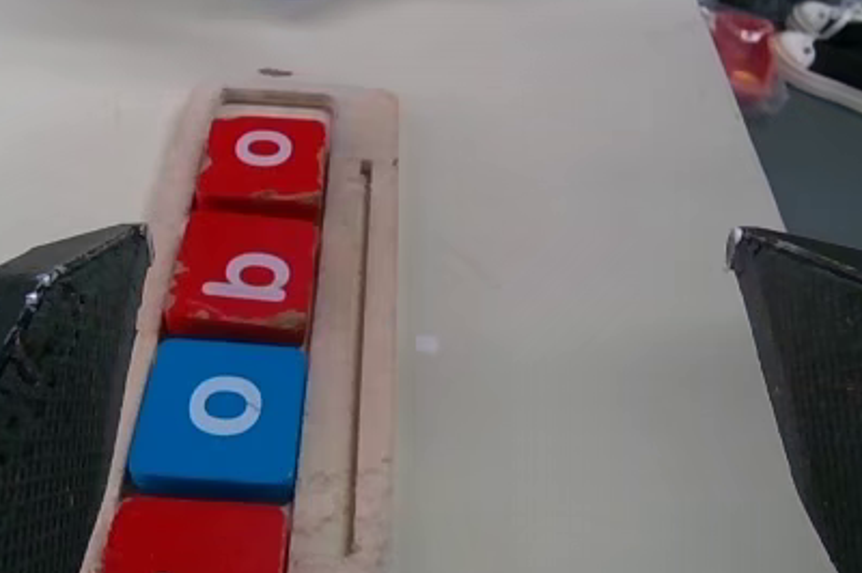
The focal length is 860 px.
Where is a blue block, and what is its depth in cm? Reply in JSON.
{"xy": [218, 429], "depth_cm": 16.4}
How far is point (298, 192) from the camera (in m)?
0.210
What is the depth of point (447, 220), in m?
0.224
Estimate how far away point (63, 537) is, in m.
0.076
